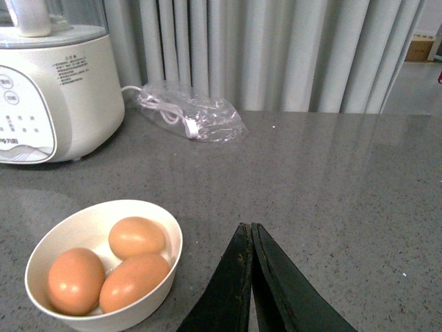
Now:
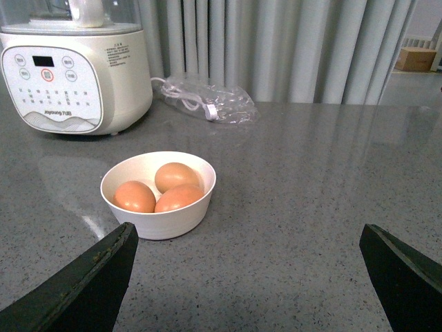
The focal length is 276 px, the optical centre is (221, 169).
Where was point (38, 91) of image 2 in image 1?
out of view
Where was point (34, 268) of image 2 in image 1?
out of view
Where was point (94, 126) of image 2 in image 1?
[48, 155]
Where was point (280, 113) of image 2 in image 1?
[271, 127]
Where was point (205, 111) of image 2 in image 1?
[185, 127]
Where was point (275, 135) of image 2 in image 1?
[265, 157]
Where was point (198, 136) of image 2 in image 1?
[175, 161]
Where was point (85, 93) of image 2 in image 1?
[31, 118]
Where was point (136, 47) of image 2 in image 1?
[98, 57]
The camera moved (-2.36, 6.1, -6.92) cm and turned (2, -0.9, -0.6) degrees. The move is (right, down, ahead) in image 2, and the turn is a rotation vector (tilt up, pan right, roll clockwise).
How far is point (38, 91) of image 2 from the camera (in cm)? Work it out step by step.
Same point in image 1: out of view, so can't triangulate
Estimated depth ≈ 41.8 cm
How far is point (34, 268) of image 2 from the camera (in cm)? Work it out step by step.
Same point in image 1: out of view, so can't triangulate
Estimated depth ≈ 24.6 cm
